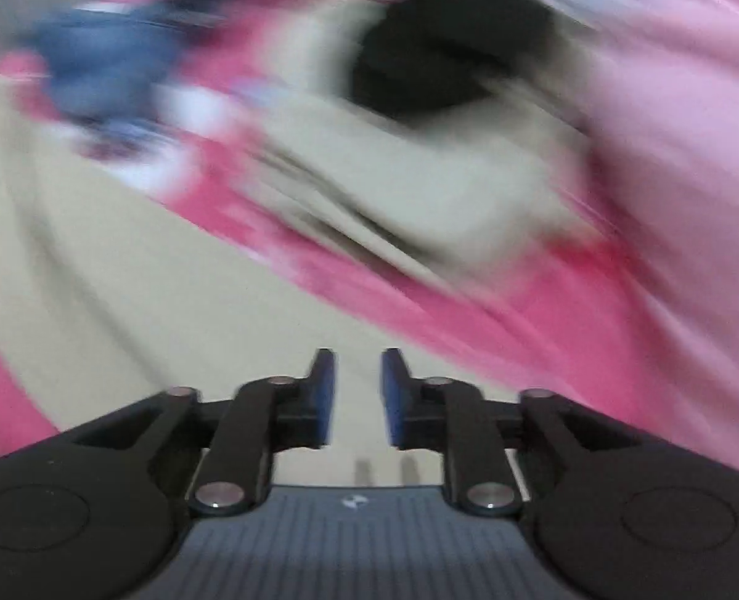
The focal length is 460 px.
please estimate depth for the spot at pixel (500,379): approximately 0.245 m
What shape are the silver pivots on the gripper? Round
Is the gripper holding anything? No, it's empty.
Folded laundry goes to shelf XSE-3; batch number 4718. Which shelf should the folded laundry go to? XSE-3
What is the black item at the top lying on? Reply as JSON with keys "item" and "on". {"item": "black item", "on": "beige fabric"}
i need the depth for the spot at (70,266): approximately 0.317 m
